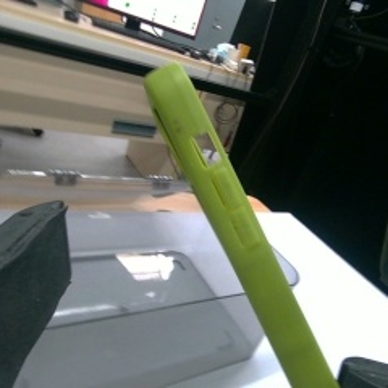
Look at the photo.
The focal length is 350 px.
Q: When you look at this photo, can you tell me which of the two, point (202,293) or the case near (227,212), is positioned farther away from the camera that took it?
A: point (202,293)
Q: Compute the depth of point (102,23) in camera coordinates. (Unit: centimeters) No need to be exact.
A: 155cm
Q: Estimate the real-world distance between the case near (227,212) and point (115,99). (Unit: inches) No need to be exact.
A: 58in
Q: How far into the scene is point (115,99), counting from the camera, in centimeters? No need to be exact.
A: 149cm
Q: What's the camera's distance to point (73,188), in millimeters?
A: 335mm
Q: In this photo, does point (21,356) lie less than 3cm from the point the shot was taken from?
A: no
